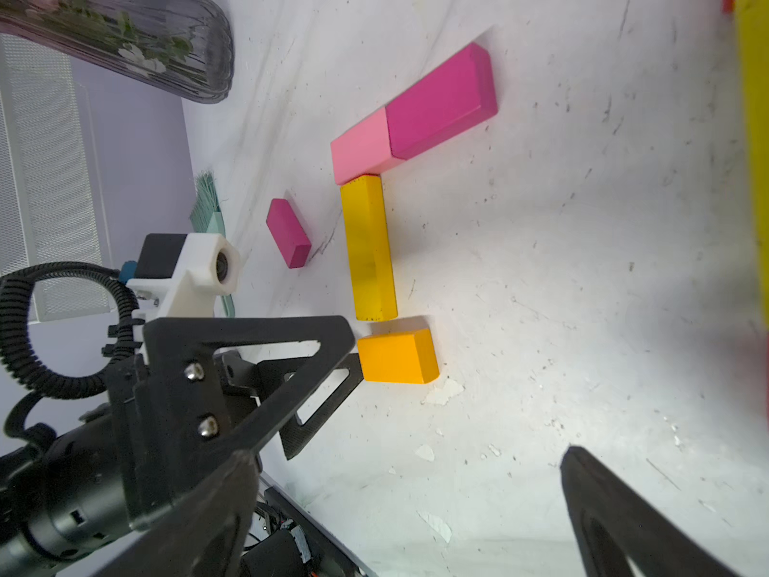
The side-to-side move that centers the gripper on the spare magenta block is 0.107 m to the left.
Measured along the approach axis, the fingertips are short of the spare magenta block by 0.217 m.
